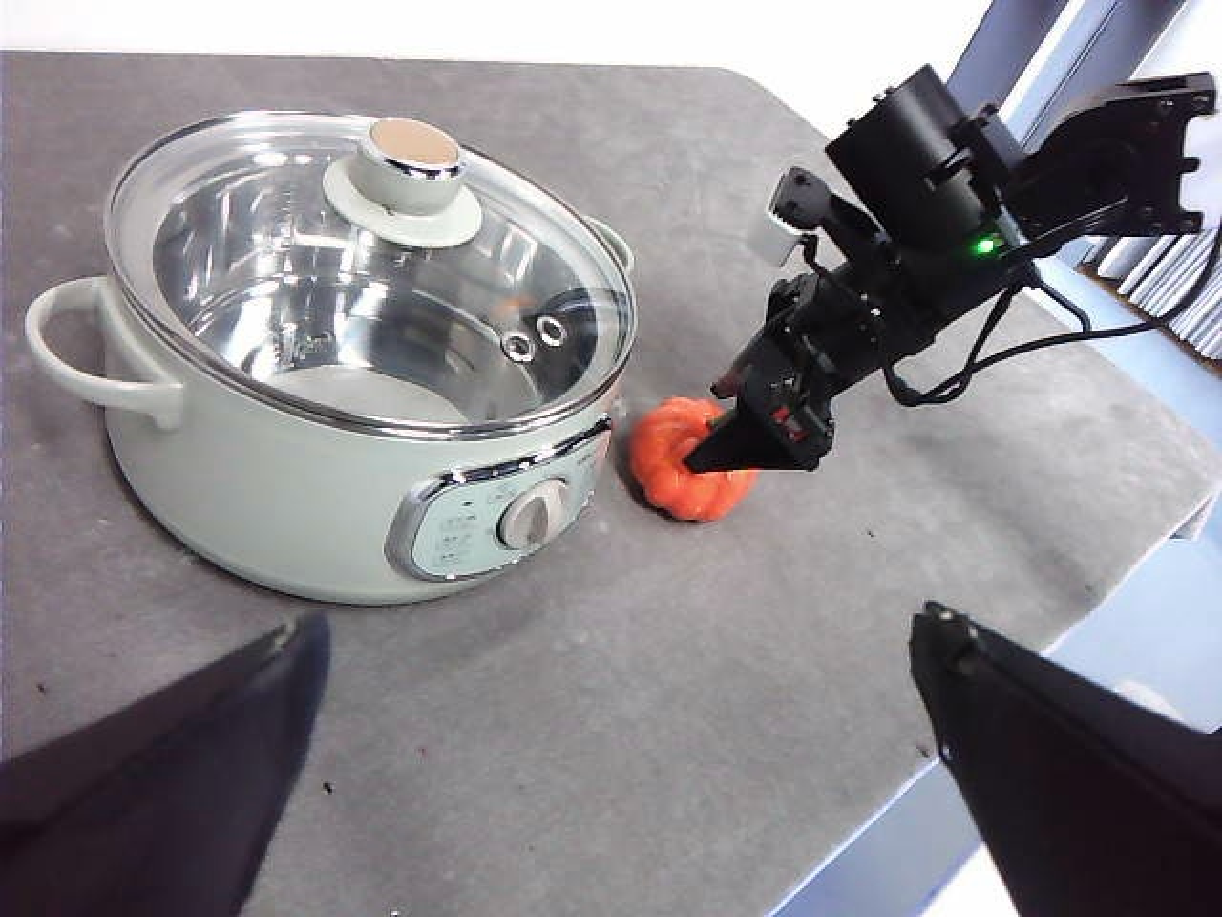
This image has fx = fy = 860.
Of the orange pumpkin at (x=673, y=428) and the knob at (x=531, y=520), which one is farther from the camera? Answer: the orange pumpkin
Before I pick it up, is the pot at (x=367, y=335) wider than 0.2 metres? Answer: yes
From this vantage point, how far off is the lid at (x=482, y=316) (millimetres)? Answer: 513 millimetres
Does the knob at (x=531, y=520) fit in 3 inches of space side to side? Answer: yes
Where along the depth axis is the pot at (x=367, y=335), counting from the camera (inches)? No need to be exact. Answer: 21 inches
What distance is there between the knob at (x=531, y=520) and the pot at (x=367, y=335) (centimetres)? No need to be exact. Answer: 19 centimetres
